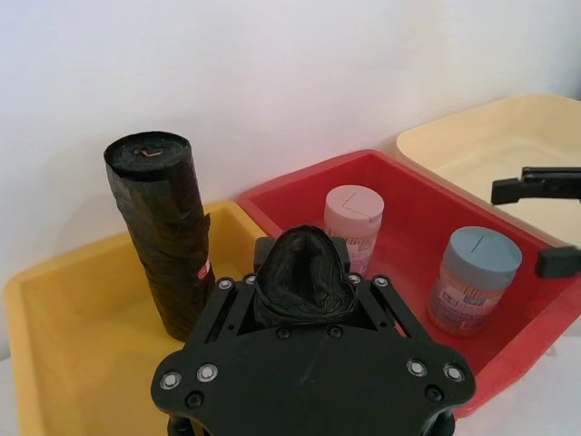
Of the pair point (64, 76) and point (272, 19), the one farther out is point (272, 19).
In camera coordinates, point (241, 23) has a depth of 0.26 m.
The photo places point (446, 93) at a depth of 0.48 m.
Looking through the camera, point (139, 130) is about 0.26 m away.
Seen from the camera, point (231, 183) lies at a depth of 0.33 m.
